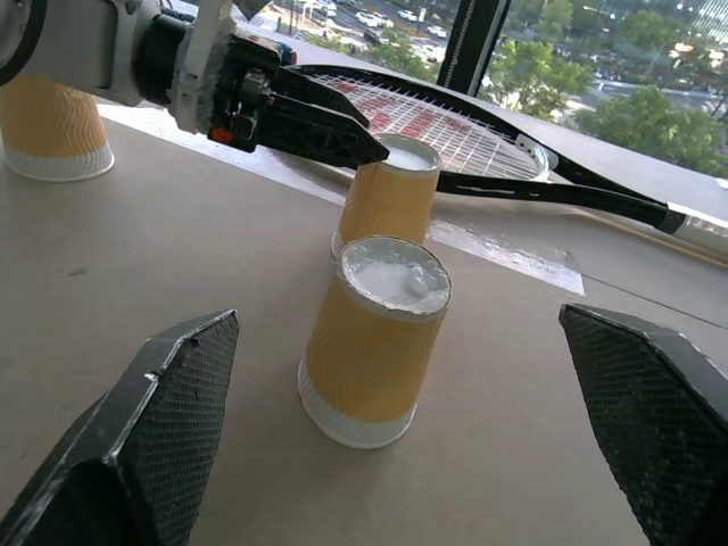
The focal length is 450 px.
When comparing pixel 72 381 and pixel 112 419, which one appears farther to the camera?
pixel 72 381

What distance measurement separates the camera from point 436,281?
20.7 cm

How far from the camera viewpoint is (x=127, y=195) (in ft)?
1.091

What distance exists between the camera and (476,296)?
1.039ft

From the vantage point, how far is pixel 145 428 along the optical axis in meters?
0.064

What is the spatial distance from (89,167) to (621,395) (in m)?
0.375

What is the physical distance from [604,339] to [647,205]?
1.376 ft

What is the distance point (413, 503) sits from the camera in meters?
0.197

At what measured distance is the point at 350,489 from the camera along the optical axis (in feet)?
0.648

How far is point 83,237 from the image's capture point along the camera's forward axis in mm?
289

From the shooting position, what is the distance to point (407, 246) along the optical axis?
221 mm

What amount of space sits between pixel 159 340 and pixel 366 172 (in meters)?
0.230

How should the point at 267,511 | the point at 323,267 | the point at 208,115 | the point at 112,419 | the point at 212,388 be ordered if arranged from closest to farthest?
the point at 112,419, the point at 212,388, the point at 267,511, the point at 208,115, the point at 323,267

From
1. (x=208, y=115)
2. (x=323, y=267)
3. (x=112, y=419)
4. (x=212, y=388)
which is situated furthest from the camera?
(x=323, y=267)

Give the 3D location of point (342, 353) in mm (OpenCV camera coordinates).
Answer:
(-7, 36, 198)

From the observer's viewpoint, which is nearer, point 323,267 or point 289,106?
point 289,106

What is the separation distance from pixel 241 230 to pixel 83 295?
111mm

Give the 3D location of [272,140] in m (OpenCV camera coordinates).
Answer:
(-0.050, -0.076, 0.257)

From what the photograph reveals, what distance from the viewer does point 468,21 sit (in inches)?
36.66

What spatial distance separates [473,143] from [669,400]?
45.9 cm

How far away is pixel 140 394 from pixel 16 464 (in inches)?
6.60

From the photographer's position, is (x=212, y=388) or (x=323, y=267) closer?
(x=212, y=388)

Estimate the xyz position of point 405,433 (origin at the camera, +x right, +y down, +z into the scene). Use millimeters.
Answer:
(23, 81, 223)
